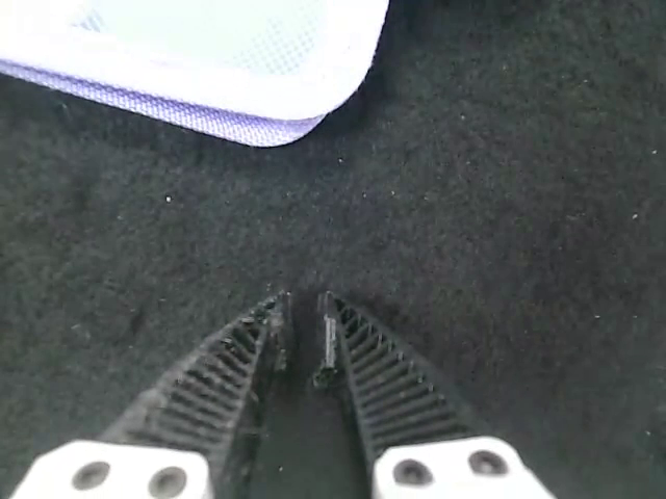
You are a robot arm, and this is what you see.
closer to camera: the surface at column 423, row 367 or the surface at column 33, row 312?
The surface at column 423, row 367.
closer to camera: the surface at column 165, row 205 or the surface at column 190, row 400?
The surface at column 190, row 400.
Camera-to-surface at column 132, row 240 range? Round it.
Approximately 15 centimeters.
